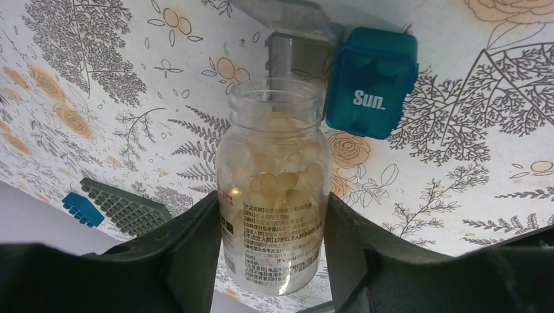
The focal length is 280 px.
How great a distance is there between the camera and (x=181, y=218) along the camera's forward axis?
99 millimetres

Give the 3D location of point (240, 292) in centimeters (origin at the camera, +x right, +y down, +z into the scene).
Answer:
(-6.8, 24.2, 50.8)

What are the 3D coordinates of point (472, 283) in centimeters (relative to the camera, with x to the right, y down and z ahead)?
(2.8, 1.8, 4.0)

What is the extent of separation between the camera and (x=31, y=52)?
20.9cm

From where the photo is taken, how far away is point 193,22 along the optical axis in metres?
0.14

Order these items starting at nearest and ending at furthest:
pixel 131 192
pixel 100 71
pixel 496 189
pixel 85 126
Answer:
pixel 496 189 → pixel 100 71 → pixel 85 126 → pixel 131 192

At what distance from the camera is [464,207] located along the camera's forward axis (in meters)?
0.17

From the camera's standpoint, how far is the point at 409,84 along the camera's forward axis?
9.9 cm

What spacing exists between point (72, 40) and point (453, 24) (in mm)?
218

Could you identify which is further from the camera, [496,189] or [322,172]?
[496,189]

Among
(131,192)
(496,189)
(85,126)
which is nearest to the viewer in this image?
(496,189)

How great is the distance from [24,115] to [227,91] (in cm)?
27.1

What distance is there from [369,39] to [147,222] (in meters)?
0.35

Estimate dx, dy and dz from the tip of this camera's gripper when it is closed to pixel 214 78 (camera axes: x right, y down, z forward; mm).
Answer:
(-35, -66, 14)

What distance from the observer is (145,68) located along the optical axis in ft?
0.58

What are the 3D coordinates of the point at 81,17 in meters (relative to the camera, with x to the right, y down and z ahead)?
(-0.118, -0.085, 0.166)

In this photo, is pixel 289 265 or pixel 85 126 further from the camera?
pixel 85 126

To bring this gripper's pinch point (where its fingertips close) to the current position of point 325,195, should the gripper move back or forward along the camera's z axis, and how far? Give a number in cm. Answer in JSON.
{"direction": "back", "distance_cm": 3.0}

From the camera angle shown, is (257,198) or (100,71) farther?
(100,71)

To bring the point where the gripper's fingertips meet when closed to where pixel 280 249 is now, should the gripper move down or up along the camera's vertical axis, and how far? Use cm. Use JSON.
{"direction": "down", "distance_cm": 1.8}

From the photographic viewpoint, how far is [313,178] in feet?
0.35

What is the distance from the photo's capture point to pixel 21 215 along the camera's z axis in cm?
61.0

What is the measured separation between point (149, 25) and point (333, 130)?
0.12 m

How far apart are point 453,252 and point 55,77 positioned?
1.084ft

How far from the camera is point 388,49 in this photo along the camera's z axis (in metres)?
0.10

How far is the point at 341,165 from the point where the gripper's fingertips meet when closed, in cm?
5.2

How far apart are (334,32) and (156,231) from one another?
0.334 ft
